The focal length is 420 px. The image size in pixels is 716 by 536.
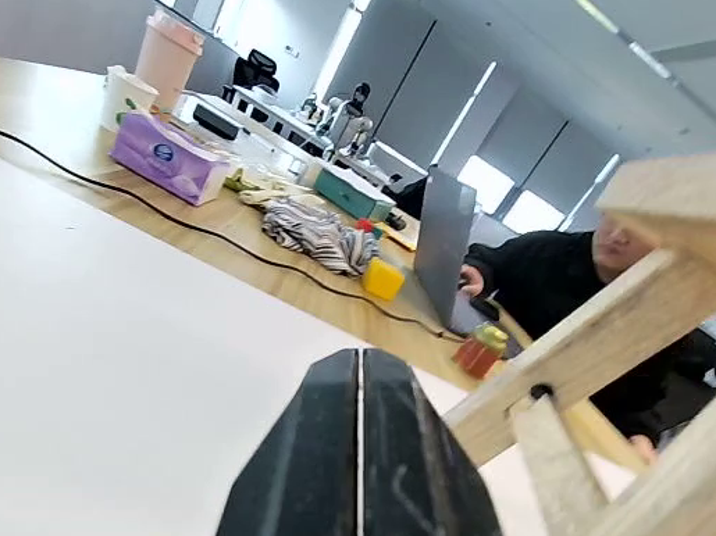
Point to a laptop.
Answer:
(442, 239)

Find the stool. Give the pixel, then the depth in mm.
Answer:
[644,331], 159 mm

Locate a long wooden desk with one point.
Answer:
[34,93]

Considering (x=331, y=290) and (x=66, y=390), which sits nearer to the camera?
(x=66, y=390)

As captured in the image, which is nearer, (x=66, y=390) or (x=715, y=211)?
(x=715, y=211)

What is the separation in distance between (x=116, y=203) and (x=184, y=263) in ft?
0.45

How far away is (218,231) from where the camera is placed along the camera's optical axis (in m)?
0.57

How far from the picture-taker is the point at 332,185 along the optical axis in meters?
1.15

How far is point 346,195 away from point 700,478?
3.549 feet

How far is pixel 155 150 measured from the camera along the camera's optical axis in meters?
0.59

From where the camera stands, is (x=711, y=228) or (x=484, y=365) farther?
(x=484, y=365)

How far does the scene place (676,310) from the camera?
15.6 centimetres

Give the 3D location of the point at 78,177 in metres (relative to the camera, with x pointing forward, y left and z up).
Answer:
(0.484, 0.314, 0.101)

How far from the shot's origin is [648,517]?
0.09 meters

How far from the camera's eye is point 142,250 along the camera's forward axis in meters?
0.39

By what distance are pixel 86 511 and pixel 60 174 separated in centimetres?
42.1

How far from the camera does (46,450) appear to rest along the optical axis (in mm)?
179

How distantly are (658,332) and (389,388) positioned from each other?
0.14 m

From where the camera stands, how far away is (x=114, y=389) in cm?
23.0

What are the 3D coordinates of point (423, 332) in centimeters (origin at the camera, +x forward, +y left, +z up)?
(63.9, -10.0, -10.0)
